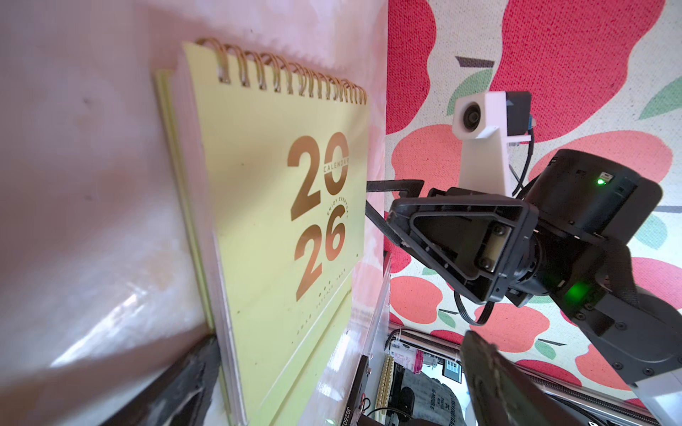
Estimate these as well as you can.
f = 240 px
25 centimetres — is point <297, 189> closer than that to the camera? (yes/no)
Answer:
yes
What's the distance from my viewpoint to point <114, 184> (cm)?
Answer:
Estimated at 6 centimetres.
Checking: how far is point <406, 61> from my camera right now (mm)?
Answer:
Its depth is about 337 millimetres.
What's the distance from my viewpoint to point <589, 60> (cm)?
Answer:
26 centimetres.
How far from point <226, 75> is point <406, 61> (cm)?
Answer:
Approximately 34 centimetres.
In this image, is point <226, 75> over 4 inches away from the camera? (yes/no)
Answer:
no
